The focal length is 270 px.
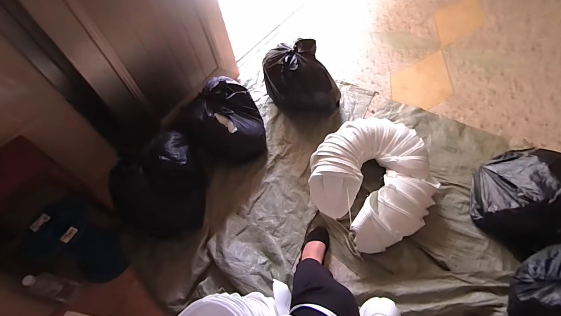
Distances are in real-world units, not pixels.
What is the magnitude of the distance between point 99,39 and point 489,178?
1.54 metres

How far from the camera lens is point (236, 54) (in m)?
1.90

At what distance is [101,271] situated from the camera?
0.99 m

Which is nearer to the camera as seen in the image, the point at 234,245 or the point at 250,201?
the point at 234,245

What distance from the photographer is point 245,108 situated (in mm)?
1329

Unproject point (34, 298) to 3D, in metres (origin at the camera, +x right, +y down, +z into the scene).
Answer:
(-0.820, 0.469, 0.898)

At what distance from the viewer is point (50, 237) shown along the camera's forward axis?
2.938 ft

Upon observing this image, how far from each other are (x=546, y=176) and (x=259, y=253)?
1.02 metres

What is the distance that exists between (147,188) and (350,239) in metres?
0.80

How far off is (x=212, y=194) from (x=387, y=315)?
87.4cm

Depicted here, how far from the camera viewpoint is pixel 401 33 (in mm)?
1883

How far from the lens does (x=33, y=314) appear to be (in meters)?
0.91

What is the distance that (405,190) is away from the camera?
96.8cm

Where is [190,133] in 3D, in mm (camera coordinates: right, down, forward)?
(-375, -101, 1142)

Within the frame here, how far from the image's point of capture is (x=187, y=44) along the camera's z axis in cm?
136.5

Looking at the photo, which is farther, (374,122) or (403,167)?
(374,122)

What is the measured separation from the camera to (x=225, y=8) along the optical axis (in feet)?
6.64

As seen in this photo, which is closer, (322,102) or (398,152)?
(398,152)

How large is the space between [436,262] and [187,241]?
0.93 metres

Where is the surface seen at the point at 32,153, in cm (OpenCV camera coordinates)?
(-84.0, -1.3, 93.3)

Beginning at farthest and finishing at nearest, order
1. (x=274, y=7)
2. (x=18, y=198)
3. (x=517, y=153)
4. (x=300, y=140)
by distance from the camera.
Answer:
(x=274, y=7)
(x=300, y=140)
(x=517, y=153)
(x=18, y=198)

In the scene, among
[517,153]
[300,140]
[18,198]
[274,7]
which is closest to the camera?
[18,198]

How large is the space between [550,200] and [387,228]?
0.52m
